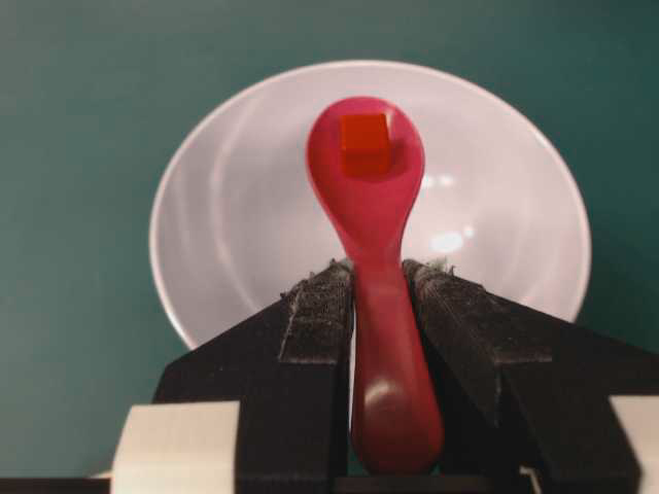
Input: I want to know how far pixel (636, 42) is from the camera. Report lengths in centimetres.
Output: 39.0 centimetres
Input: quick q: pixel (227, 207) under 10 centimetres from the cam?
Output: no
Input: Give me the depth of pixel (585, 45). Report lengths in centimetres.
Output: 38.8 centimetres
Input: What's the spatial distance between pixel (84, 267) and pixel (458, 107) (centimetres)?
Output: 18.0 centimetres
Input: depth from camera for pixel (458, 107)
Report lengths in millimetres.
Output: 281 millimetres
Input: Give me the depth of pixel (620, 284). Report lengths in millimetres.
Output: 304 millimetres
